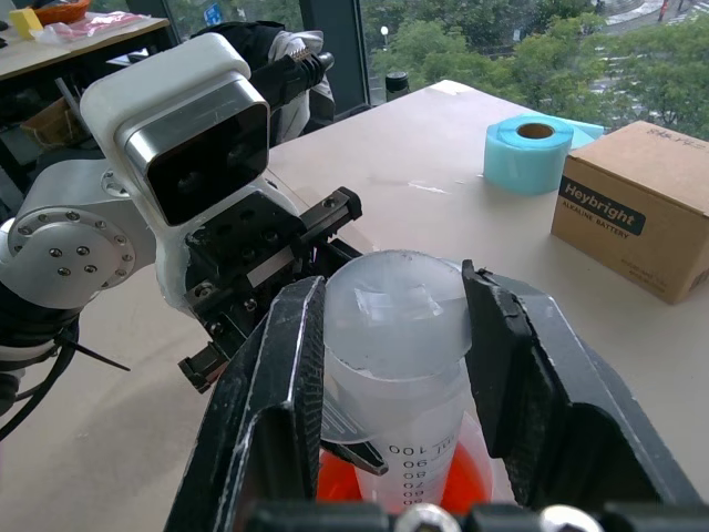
depth reading for the spot at (236,314)	15.7 centimeters
the spot at (224,154) camera distance	13.6 centimeters
point-to-point distance the spot at (224,154)–the spot at (615,159)	35.1 centimeters
camera distance the spot at (615,159) minus the spot at (165,126)	25.0 centimeters
the spot at (330,200) depth value	18.0 centimeters
